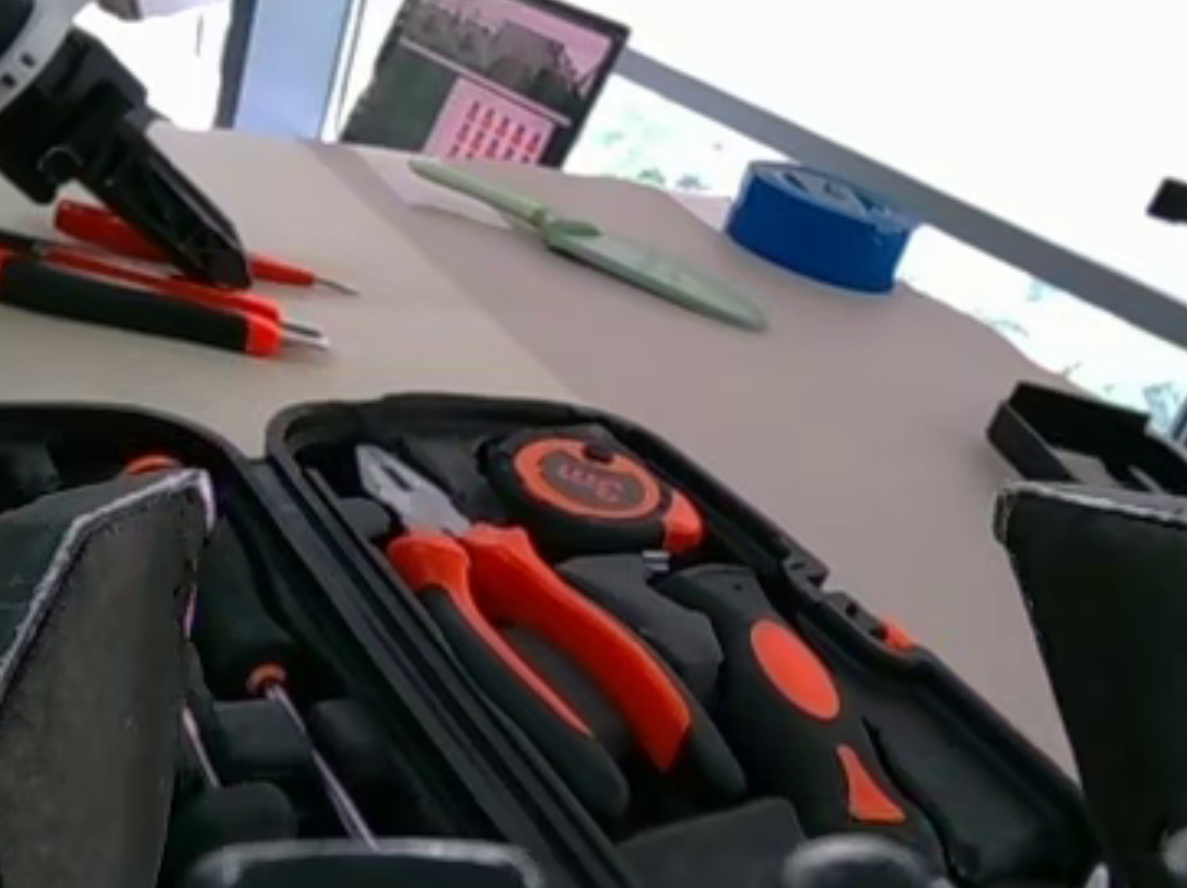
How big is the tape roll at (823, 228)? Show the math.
Real size ≈ 10.9 cm
Endpoints: (743, 192), (898, 261)
Size in pixels = √((898 − 743)² + (261 − 192)²) = 170 px
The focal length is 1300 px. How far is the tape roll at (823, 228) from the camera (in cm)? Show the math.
Distance from the camera = focal length × real size ÷ size in pixels = 1300 × 10.9 ÷ 170 = 83.4 cm
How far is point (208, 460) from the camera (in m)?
0.343
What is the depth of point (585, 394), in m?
0.555
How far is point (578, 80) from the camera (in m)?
1.096
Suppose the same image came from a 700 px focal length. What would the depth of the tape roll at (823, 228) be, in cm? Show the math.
Distance from the camera = focal length × real size ÷ size in pixels = 700 × 10.9 ÷ 170 = 44.9 cm
